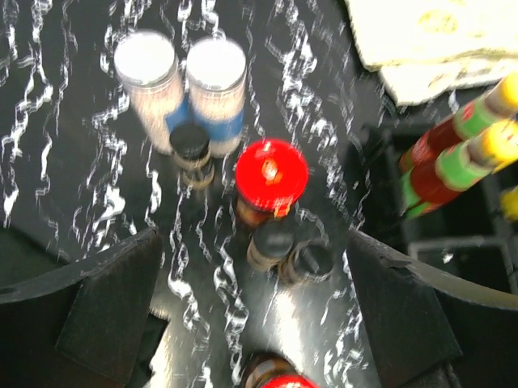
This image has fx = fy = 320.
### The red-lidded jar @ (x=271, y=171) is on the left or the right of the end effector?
Hmm, right.

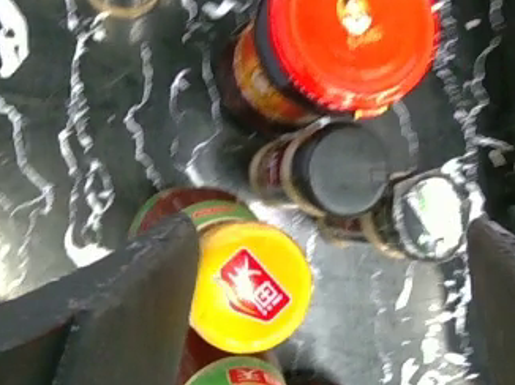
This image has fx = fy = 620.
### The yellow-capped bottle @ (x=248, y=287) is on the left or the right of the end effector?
Hmm, left.

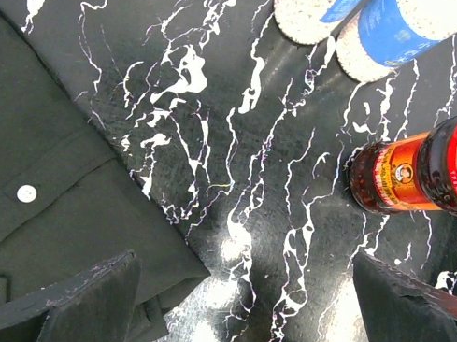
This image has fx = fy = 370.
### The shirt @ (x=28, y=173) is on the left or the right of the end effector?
Hmm, left.

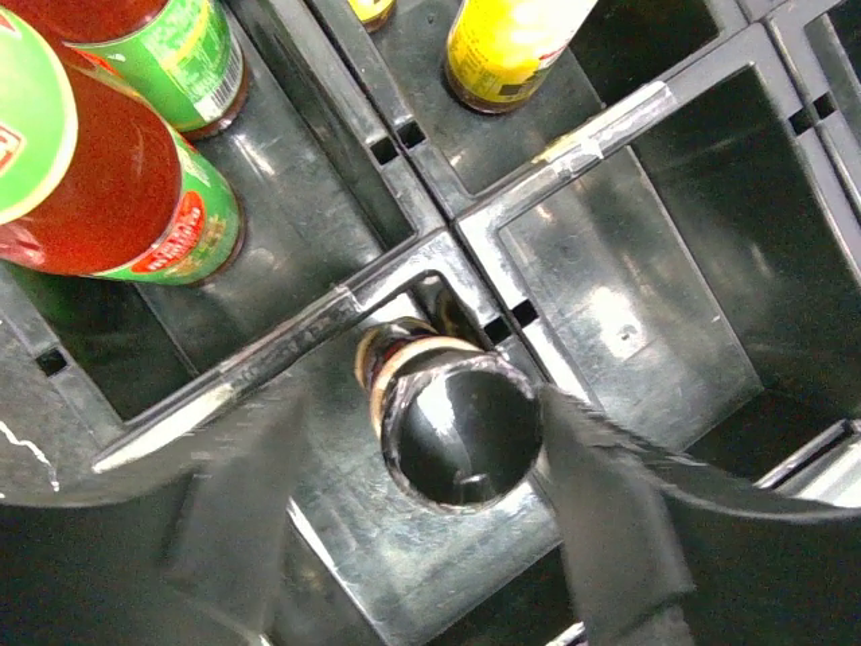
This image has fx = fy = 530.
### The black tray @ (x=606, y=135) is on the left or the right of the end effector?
Hmm, right.

